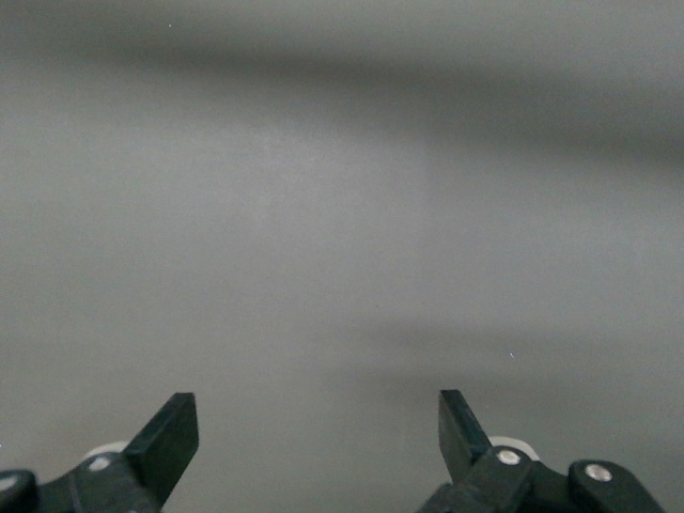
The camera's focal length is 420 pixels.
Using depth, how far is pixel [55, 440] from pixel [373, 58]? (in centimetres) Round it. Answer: 69 cm
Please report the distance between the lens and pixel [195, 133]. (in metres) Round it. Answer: 0.55 m
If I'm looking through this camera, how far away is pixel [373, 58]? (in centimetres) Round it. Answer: 53 cm
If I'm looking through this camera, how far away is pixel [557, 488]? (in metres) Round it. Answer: 0.10 m
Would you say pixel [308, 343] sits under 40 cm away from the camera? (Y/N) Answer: N
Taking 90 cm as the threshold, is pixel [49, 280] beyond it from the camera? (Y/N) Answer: N
